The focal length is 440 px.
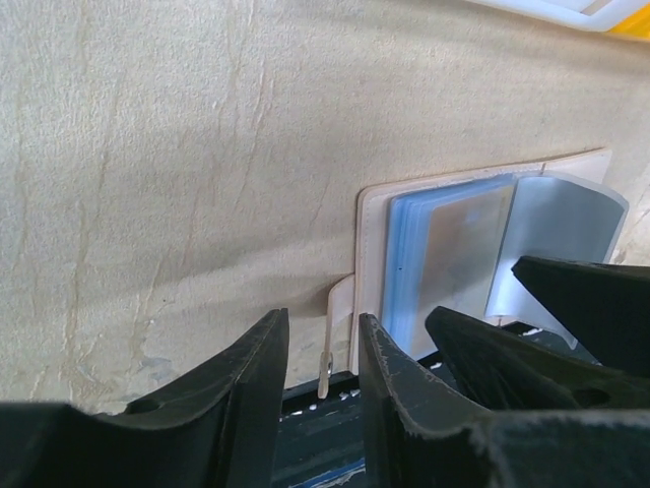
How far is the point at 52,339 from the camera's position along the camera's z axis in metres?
0.153

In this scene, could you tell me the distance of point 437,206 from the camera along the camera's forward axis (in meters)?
0.187

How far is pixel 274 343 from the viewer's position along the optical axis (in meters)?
0.111

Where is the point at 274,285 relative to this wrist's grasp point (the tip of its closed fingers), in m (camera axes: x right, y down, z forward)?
(-0.020, -0.009, 0.034)

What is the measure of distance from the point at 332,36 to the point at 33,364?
0.152 meters

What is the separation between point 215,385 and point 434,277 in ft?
0.477

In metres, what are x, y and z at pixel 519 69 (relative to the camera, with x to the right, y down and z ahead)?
(0.084, -0.075, 0.184)

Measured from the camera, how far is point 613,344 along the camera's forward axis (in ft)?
0.596

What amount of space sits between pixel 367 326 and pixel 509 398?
63mm

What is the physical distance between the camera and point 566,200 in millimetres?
209

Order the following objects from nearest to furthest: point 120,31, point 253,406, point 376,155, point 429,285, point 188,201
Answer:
point 253,406 → point 120,31 → point 188,201 → point 376,155 → point 429,285

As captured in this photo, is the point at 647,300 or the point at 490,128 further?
the point at 490,128

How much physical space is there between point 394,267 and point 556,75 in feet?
0.379

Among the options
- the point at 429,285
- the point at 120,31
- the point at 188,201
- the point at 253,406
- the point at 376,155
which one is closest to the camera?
the point at 253,406

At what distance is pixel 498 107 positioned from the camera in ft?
0.619

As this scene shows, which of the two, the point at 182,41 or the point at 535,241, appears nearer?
the point at 182,41

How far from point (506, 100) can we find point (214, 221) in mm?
135

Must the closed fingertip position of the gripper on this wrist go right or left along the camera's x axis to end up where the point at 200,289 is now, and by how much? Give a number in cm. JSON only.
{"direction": "left", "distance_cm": 4.6}

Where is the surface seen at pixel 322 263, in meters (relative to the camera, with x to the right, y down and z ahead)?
(-0.001, 0.008, 0.187)

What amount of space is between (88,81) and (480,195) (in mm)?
157

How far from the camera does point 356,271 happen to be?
0.197 m

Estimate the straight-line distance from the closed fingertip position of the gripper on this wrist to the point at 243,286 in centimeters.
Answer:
4.3

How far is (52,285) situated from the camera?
0.473 feet

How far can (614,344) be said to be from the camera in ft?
0.596

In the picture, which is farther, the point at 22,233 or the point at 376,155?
the point at 376,155

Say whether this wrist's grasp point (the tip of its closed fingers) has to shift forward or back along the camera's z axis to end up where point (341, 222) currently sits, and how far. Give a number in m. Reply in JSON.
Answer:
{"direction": "forward", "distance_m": 0.033}

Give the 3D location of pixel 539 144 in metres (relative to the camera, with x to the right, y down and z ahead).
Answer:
(0.107, -0.049, 0.211)
